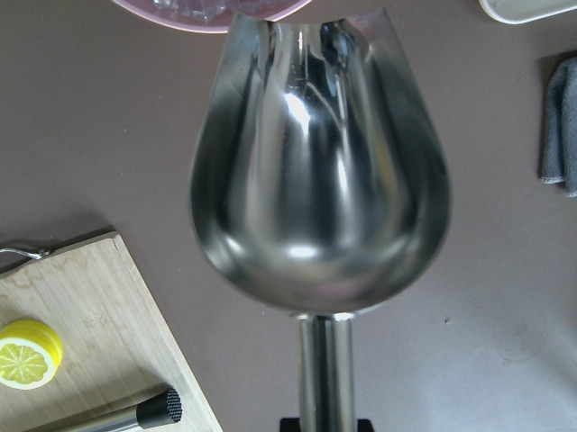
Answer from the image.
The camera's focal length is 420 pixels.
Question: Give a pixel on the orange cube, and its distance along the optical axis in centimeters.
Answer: This image doesn't seem to have an orange cube in it.

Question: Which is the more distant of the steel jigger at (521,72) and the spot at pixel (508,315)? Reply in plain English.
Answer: I can't answer that: there isn't a steel jigger in the photo.

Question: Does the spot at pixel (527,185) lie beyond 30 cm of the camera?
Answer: yep

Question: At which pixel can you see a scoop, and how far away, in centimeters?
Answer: (315,180), 12.6 cm

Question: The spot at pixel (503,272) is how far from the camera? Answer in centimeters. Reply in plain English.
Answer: I'd estimate 42.7 cm.

